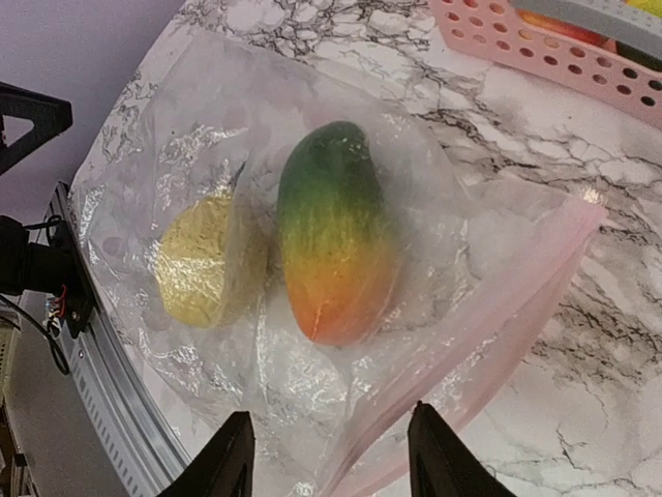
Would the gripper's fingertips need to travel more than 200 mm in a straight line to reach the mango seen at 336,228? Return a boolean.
False

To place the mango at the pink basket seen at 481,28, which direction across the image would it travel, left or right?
Right

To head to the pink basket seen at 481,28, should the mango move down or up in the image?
Up

